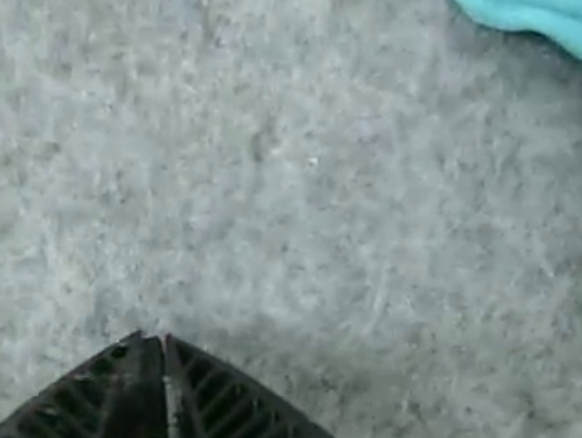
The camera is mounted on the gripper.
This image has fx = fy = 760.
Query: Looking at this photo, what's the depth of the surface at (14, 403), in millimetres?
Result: 127
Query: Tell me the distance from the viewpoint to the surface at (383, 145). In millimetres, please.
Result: 142
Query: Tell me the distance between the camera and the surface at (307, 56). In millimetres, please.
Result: 140
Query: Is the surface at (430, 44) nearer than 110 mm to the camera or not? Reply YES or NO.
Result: NO
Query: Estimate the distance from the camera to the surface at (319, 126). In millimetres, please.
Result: 140
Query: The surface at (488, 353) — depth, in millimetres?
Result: 143
